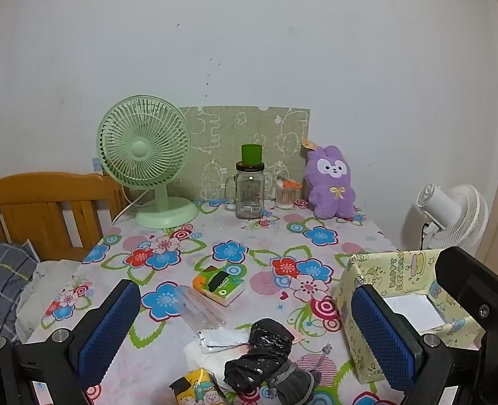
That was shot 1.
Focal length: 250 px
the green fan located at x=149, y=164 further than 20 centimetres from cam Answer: yes
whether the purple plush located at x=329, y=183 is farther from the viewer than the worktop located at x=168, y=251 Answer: yes
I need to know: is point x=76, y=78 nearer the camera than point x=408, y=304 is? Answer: no
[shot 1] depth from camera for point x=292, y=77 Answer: 66.8 centimetres
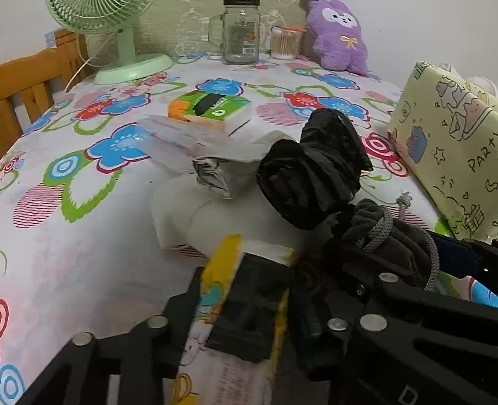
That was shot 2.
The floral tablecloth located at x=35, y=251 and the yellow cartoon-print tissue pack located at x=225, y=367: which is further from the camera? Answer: the floral tablecloth
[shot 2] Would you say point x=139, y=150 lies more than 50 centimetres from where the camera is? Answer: no
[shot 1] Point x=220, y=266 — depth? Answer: 47.2 centimetres
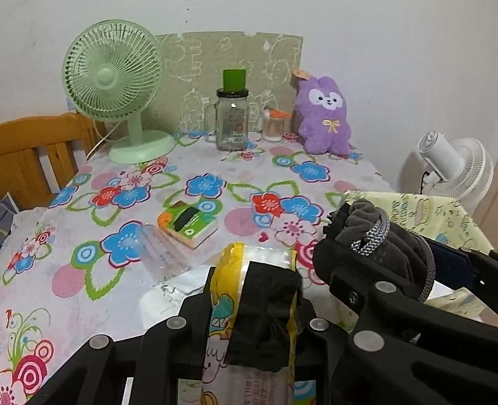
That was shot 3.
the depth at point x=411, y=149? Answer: 77.2 centimetres
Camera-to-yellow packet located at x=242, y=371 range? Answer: 6.3 centimetres
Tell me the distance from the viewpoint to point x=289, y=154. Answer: 58.6 centimetres
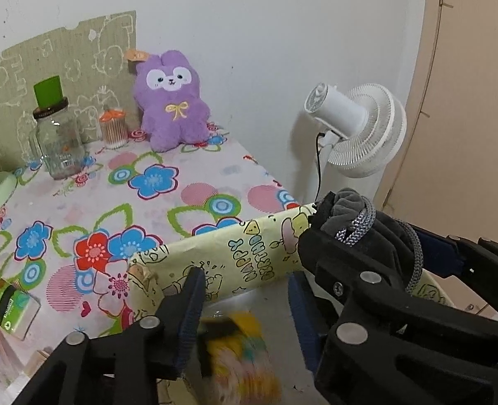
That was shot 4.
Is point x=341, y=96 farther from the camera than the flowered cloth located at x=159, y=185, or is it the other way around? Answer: point x=341, y=96
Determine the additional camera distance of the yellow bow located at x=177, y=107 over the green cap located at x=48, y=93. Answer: 14.0 centimetres
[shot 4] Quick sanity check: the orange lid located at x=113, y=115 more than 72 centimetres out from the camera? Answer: no
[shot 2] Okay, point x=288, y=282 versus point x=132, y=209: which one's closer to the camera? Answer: point x=288, y=282
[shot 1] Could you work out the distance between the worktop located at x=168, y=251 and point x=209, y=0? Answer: 69.4 centimetres
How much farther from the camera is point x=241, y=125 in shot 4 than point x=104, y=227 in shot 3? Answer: 33.4 centimetres
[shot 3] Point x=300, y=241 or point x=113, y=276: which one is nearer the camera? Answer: point x=113, y=276
